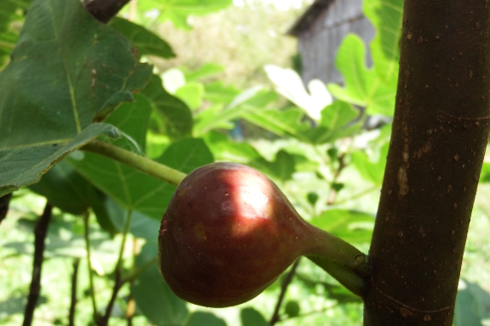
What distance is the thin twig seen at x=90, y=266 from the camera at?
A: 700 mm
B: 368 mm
B

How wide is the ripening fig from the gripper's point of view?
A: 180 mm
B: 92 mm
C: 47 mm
C

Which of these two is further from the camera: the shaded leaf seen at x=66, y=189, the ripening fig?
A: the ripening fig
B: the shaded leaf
B

